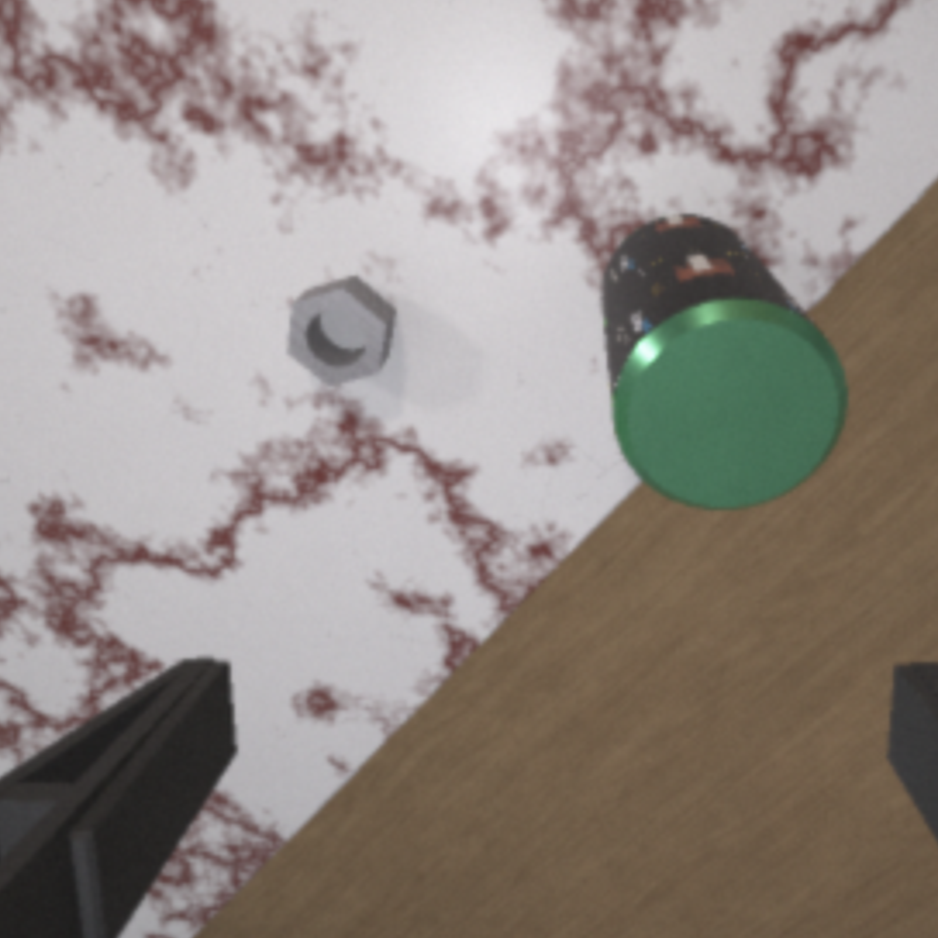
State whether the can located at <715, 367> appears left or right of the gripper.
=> Right, judging by the image.
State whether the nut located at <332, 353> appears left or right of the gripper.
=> Left, judging by the image.
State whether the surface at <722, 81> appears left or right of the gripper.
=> Right, judging by the image.
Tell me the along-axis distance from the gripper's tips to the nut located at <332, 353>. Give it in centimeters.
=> I'd say 24.2 cm.
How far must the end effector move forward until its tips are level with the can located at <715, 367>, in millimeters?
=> 121 mm more.
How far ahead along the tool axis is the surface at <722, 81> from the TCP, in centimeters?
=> 22.5 cm along the approach axis.
